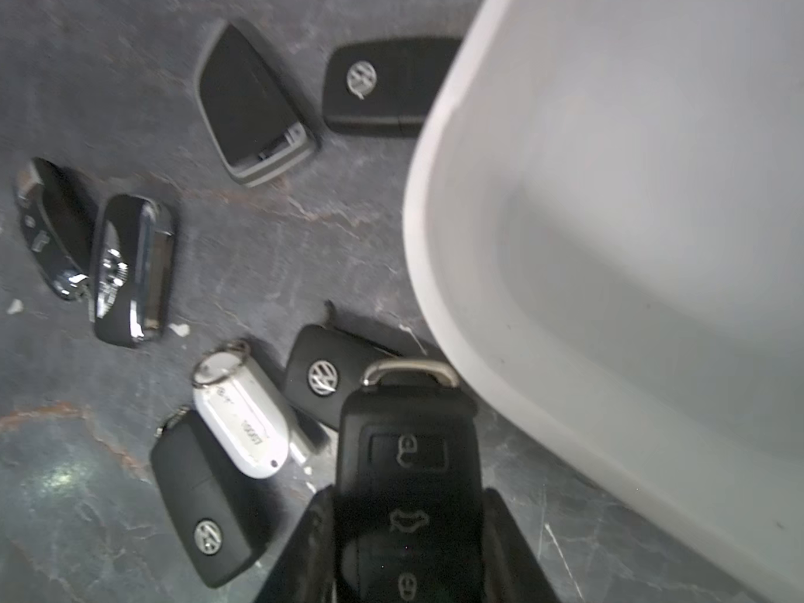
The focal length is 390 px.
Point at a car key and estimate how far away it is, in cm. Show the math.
Location: (212, 501)
Endpoints: (168, 513), (244, 475)
Size in pixels = √((244 - 168)² + (513 - 475)²) = 85 px
Actual size ≈ 3.5 cm
Distance = focal length · actual size / size in pixels = 390 · 3.5 / 85 = 16.1 cm
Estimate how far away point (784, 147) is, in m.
0.125
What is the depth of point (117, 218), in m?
0.181
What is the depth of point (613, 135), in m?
0.138
